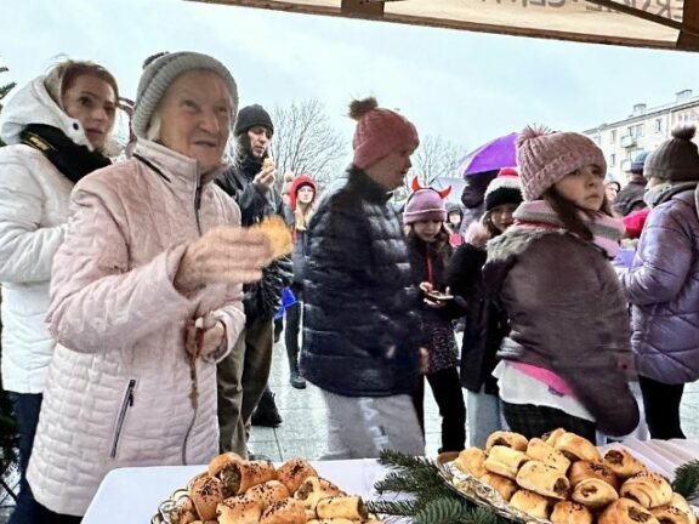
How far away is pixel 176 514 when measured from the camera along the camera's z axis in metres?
0.87

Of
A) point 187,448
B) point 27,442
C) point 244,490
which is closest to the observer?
point 244,490

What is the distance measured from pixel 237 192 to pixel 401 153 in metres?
0.83

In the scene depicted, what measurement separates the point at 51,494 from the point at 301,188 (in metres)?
1.84

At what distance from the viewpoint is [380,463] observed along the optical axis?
1.20 meters

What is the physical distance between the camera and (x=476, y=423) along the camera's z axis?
8.19 feet

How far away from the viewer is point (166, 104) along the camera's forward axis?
4.17 feet

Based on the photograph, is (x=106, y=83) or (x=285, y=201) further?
(x=285, y=201)

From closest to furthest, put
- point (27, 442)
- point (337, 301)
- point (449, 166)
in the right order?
point (27, 442), point (337, 301), point (449, 166)

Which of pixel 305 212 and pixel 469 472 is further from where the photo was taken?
pixel 305 212

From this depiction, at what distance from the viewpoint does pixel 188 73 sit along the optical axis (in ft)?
4.18

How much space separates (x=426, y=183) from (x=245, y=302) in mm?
978

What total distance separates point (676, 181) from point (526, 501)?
2.20m

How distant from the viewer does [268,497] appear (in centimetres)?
85

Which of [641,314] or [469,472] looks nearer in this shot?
[469,472]

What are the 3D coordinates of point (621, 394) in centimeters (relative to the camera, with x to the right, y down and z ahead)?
(75, 37, 173)

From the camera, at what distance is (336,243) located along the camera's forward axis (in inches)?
78.8

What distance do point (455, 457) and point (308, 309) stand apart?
1.06m

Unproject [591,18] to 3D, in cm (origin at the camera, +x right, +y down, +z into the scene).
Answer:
(84, -84, 217)

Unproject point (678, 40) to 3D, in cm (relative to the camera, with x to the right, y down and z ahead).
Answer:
(120, -81, 229)

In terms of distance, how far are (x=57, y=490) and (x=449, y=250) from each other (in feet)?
6.70

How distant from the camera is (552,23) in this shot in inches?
83.9

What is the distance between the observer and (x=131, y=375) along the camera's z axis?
1.17m
